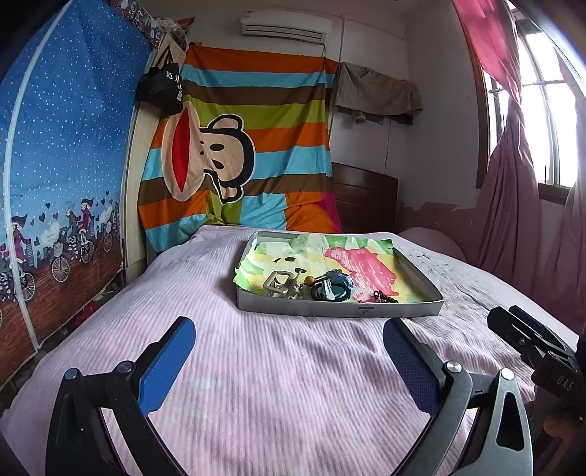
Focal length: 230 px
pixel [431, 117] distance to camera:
124.7cm
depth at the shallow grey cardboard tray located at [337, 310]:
29.6cm
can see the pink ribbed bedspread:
yep
